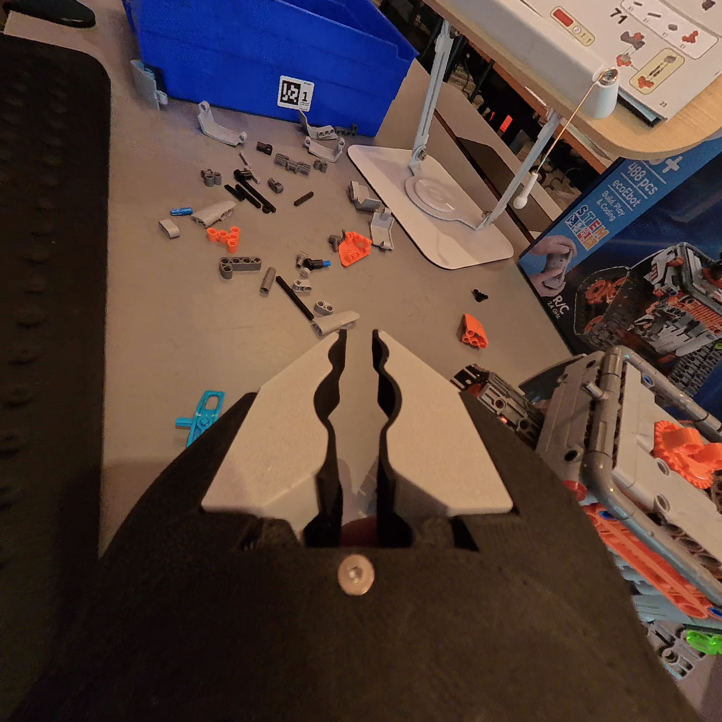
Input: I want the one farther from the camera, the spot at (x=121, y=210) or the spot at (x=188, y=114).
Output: The spot at (x=188, y=114).
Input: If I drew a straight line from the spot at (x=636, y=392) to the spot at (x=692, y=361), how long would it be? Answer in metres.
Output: 0.196 m.
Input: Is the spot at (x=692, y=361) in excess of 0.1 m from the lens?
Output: Yes.
